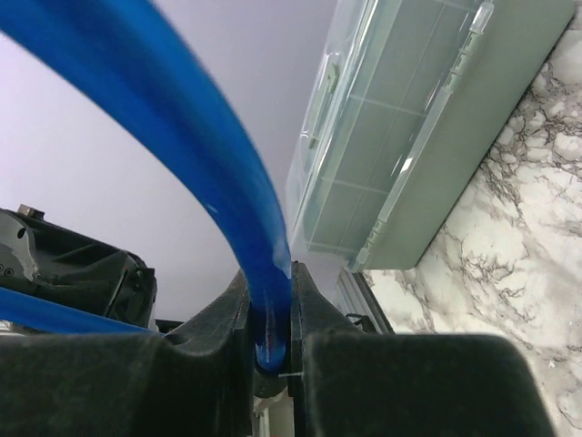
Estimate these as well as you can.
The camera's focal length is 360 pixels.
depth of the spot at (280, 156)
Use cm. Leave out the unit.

78

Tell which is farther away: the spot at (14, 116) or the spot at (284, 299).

spot at (14, 116)

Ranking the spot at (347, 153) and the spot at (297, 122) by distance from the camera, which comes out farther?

spot at (297, 122)

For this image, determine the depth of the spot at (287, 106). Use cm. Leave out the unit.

74

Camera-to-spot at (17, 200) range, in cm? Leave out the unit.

75

